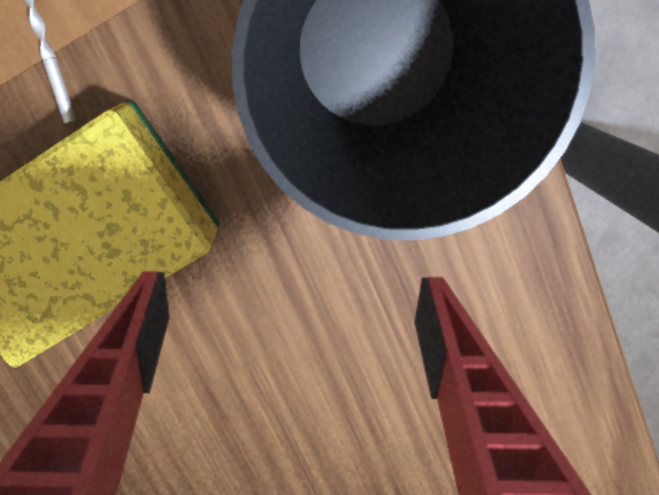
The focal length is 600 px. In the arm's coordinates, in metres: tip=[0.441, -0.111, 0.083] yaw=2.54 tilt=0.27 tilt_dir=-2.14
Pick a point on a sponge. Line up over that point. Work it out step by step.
Sponge: at (69, 235)
Where the gripper would land: (296, 194)
Error right in the picture ≈ -0.084 m
Error up in the picture ≈ -0.009 m
Picture right, in the arm's axes = (cos(yaw), sin(yaw)) = (cos(2.54), sin(2.54)) = (-0.824, 0.566)
Picture up, in the arm's axes = (-sin(yaw), cos(yaw)) = (-0.566, -0.824)
Move = error right × picture right + error up × picture up = -0.084 × (-0.824, 0.566) + (-0.009) × (-0.566, -0.824) = (0.074, -0.040) m
Goal = tip + move = (0.441, -0.111) + (0.074, -0.040) = (0.515, -0.151) m
Distance to move = √(0.074² + (-0.040)²) = 0.084 m
Lined up before moving (within 0.02 m)? 0.084 ≥ 0.02, so no
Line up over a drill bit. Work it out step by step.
Drill bit: at (47, 53)
Where the gripper would land: (296, 194)
Error right in the picture ≈ -0.094 m
Error up in the picture ≈ 0.054 m
Picture right, in the arm's axes = (cos(yaw), sin(yaw)) = (cos(2.54), sin(2.54)) = (-0.824, 0.566)
Picture up, in the arm's axes = (-sin(yaw), cos(yaw)) = (-0.566, -0.824)
Move = error right × picture right + error up × picture up = -0.094 × (-0.824, 0.566) + 0.054 × (-0.566, -0.824) = (0.047, -0.098) m
Goal = tip + move = (0.441, -0.111) + (0.047, -0.098) = (0.488, -0.209) m
Distance to move = √(0.047² + (-0.098)²) = 0.109 m
Lined up before moving (within 0.02 m)? 0.109 ≥ 0.02, so no
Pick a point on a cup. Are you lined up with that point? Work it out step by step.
Cup: at (413, 56)
Where the gripper would land: (296, 194)
Error right in the picture ≈ 0.043 m
Error up in the picture ≈ 0.056 m
Picture right, in the arm's axes = (cos(yaw), sin(yaw)) = (cos(2.54), sin(2.54)) = (-0.824, 0.566)
Picture up, in the arm's axes = (-sin(yaw), cos(yaw)) = (-0.566, -0.824)
Move = error right × picture right + error up × picture up = 0.043 × (-0.824, 0.566) + 0.056 × (-0.566, -0.824) = (-0.067, -0.022) m
Goal = tip + move = (0.441, -0.111) + (-0.067, -0.022) = (0.374, -0.133) m
Distance to move = √((-0.067)² + (-0.022)²) = 0.071 m
Lined up (within 0.02 m)? 0.071 ≥ 0.02, so no
